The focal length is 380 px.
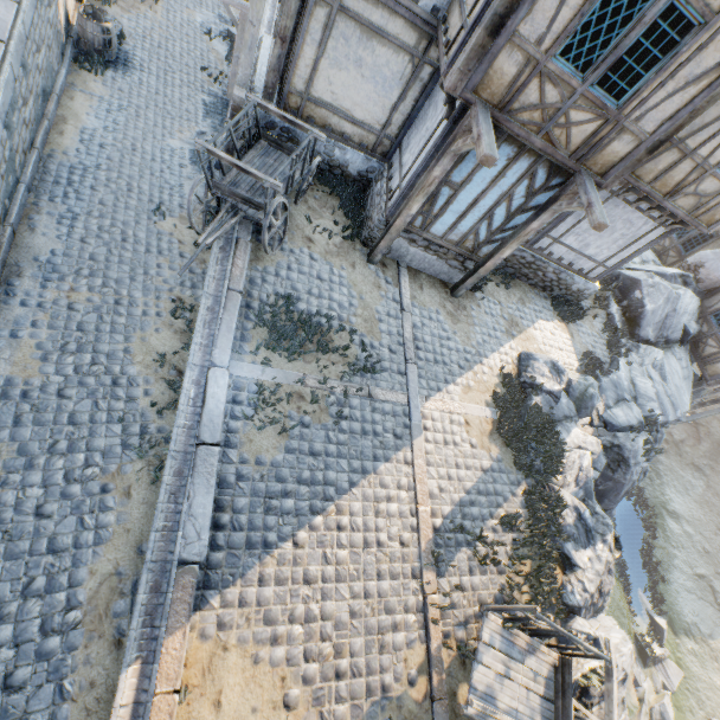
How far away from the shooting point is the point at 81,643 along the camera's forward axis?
4982 millimetres

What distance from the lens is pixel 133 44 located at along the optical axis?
13872 mm

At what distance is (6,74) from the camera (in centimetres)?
737

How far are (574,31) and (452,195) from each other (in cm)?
321

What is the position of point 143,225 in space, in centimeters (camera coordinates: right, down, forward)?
(-544, -339, 964)

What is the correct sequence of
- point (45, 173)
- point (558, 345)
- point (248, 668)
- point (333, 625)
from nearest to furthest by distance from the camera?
point (248, 668) → point (333, 625) → point (45, 173) → point (558, 345)

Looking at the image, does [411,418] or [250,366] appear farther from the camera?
[411,418]

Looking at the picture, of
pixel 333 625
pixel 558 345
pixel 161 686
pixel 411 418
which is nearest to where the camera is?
pixel 161 686

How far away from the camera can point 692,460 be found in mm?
28693

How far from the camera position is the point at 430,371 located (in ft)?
29.5

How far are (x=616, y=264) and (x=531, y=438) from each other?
271 inches

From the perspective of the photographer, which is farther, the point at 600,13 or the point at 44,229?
the point at 44,229

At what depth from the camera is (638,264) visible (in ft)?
52.6

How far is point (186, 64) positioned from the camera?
14.7m

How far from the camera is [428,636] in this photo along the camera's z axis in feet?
20.7

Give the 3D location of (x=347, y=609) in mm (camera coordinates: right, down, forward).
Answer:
(-189, 3965, 6005)

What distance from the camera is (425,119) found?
8.47 metres

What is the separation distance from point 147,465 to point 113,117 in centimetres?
1122

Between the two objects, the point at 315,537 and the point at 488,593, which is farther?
the point at 488,593

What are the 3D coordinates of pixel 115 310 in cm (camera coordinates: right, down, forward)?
(-508, -102, 796)

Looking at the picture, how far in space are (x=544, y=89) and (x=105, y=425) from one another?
937 cm

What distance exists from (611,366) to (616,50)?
9.57 m

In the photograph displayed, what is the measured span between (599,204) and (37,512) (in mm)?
10570
